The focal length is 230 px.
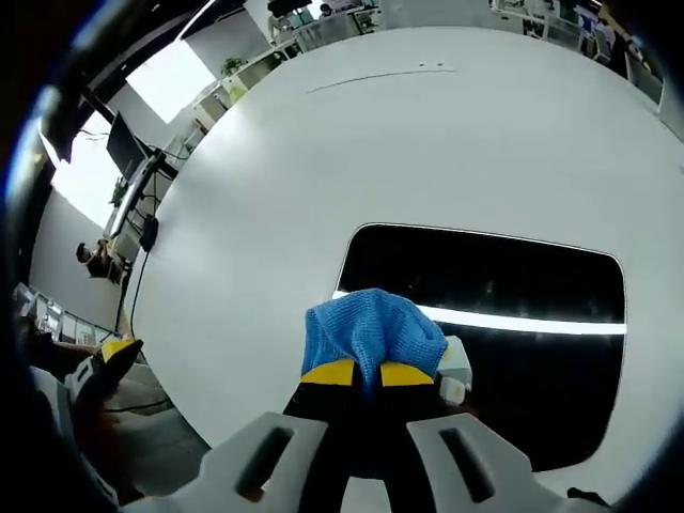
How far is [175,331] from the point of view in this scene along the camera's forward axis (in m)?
0.217

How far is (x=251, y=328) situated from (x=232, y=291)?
0.165 ft

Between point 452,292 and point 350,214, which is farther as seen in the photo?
point 350,214

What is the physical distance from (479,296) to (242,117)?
0.646 meters

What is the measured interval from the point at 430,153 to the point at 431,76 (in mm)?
208

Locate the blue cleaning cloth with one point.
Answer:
[373, 331]

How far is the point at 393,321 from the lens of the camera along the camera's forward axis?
0.107 meters

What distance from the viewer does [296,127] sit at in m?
0.292

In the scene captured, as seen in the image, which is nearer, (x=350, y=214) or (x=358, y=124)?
(x=350, y=214)

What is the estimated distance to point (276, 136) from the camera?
0.999 ft

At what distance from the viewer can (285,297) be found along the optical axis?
17.6 centimetres

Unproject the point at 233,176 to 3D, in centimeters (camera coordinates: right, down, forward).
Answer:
(-18.9, -13.1, 30.1)

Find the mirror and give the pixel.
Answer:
(502, 320)

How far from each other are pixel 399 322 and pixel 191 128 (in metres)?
5.111

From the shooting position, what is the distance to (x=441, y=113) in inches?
8.00

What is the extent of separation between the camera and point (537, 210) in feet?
0.422

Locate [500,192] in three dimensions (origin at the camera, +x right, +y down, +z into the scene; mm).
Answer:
(117, -53, 145)

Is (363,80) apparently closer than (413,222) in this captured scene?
No

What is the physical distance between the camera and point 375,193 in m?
0.185
